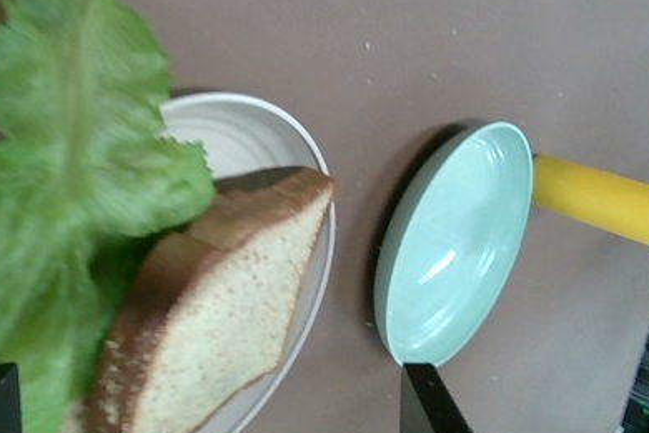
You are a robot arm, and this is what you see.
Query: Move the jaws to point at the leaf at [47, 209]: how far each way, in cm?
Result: left: 5.6 / up: 3.4
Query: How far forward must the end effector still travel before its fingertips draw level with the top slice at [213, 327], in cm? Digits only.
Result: 7.8
